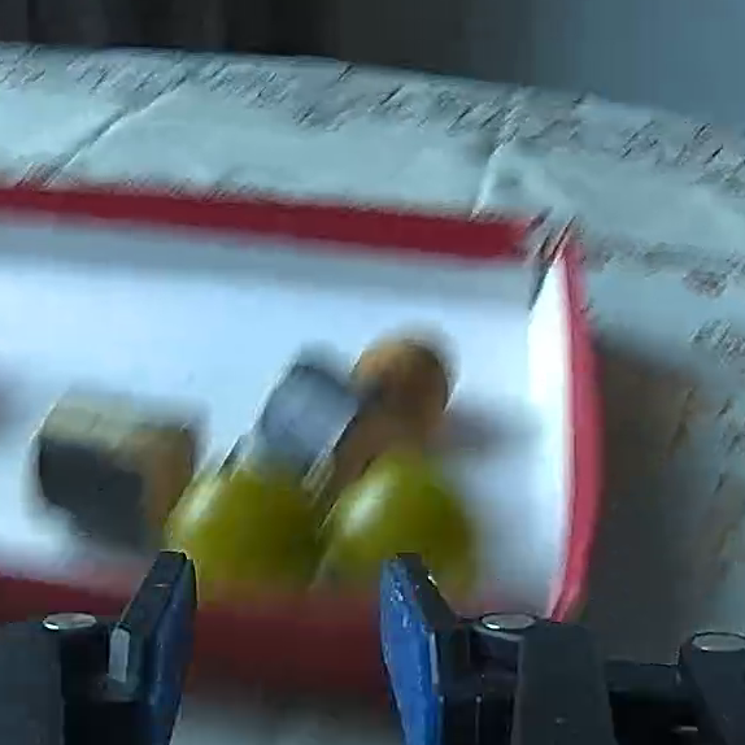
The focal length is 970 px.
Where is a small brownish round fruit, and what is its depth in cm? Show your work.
Location: (395, 354)
Opposite edges: (375, 341), (444, 412)
Size in the image = √((444 − 375)² + (412 − 341)²) = 99 px
True size ≈ 2.8 cm
Depth = focal length × true size / size in the image = 970 × 2.8 / 99 = 27.4 cm
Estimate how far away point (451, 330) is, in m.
0.33
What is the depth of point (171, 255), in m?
0.35
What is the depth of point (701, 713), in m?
0.08
